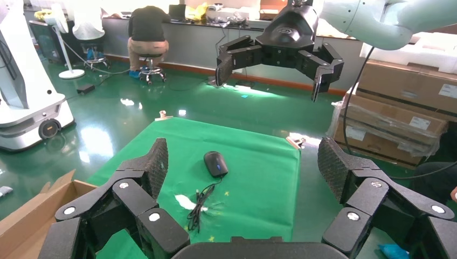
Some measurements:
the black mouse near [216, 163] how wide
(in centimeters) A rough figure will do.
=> 6 cm.
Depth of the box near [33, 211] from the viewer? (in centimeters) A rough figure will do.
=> 52 cm.
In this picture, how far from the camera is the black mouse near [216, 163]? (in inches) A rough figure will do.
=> 28 in.
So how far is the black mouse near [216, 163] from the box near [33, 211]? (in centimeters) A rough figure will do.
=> 45 cm.
